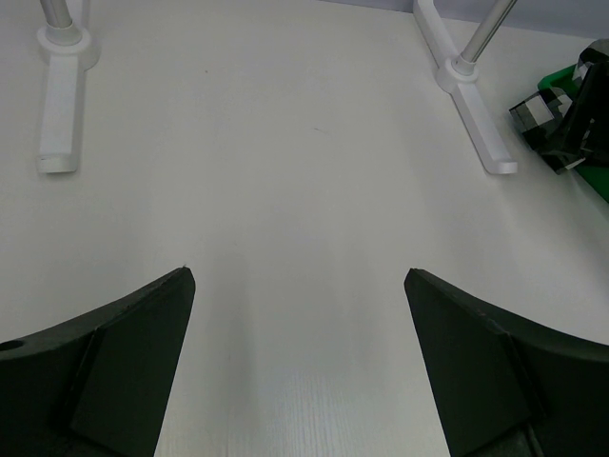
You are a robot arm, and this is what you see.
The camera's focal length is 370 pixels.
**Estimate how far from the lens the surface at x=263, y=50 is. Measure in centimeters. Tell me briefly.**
I'd say 51.7 cm.

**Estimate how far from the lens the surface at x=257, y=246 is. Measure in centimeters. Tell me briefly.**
I'd say 38.3 cm.

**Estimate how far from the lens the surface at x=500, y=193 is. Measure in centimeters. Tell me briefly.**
I'd say 48.6 cm.

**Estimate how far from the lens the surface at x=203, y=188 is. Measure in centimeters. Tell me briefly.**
I'd say 39.9 cm.

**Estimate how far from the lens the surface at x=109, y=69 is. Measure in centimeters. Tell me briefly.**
I'd say 44.9 cm.

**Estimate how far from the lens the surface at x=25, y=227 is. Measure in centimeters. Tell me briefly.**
I'd say 34.4 cm.

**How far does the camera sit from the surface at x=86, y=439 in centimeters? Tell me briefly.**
Looks like 7.8 cm.

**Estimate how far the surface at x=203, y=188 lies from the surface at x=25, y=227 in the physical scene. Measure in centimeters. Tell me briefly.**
About 16.8 cm, straight-line.

